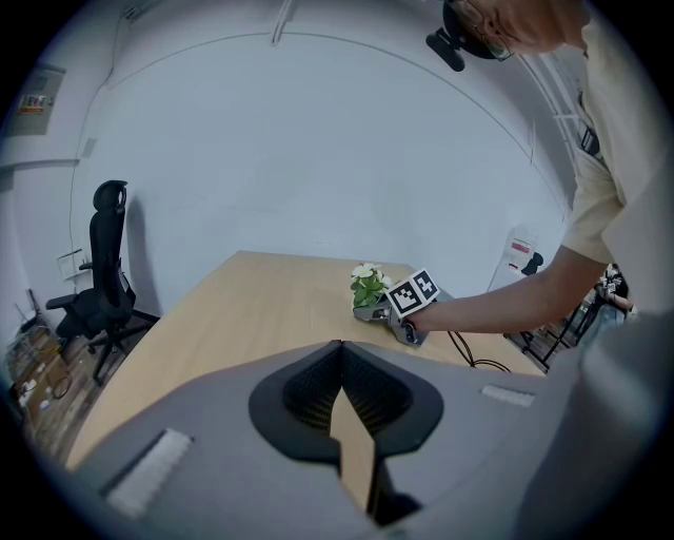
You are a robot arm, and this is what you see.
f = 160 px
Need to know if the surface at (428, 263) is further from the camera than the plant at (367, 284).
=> yes
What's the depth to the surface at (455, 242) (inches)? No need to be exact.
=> The range from the camera to the surface at (455, 242) is 41in.
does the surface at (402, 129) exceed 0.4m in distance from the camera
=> yes
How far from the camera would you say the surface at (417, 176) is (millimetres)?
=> The surface at (417, 176) appears at a camera distance of 822mm.
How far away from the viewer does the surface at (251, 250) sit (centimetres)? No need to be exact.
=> The surface at (251, 250) appears at a camera distance of 82cm.
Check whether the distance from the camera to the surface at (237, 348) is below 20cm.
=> no
